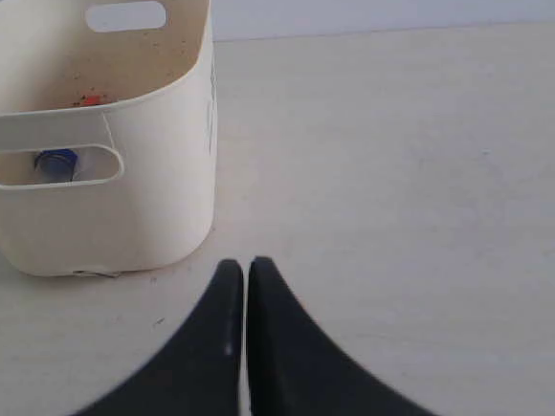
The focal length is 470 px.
Q1. How much lateral travel brings the tool tip in line with the blue cap located at [55, 161]? No need to be exact.
A1. Left by 167 millimetres.

Q2. How far must the end effector move forward until its tips are level with the blue cap located at [55, 161]? No need to be exact.
A2. 297 millimetres.

